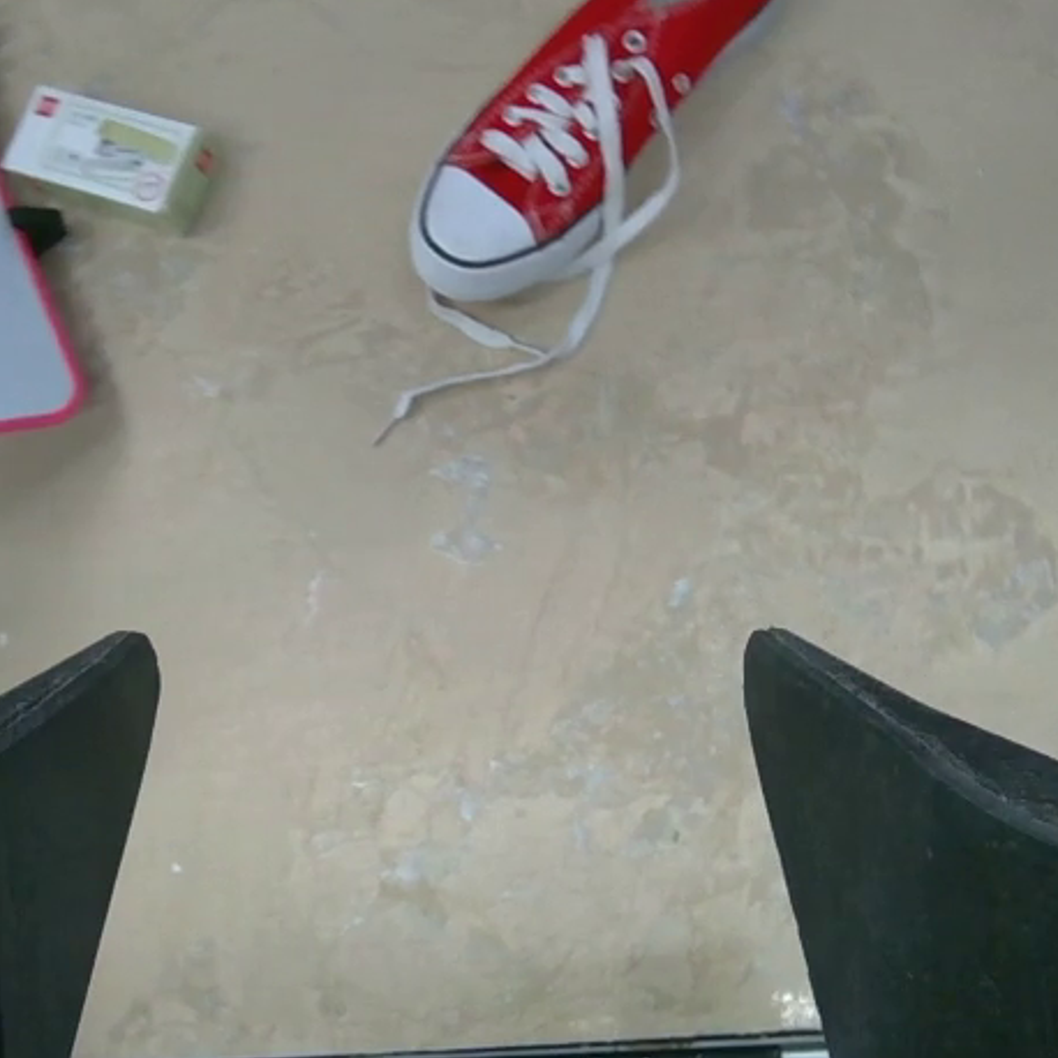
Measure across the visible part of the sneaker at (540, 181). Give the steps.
Physical span ~ 10.0 cm
Edges: (463, 134), (632, 239)
Span in the image = sqrt((632 - 463)**2 + (239 - 134)**2) = 199 px
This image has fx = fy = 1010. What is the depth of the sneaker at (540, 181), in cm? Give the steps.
Depth = focal length * physical span / span in the image = 1010 * 10.0 / 199 = 50.8 cm
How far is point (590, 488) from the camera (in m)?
0.51
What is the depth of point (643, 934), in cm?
47.7
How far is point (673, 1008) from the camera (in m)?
0.47
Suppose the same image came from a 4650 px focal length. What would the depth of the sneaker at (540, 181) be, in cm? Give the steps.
Depth = focal length * physical span / span in the image = 4650 * 10.0 / 199 = 233.7 cm
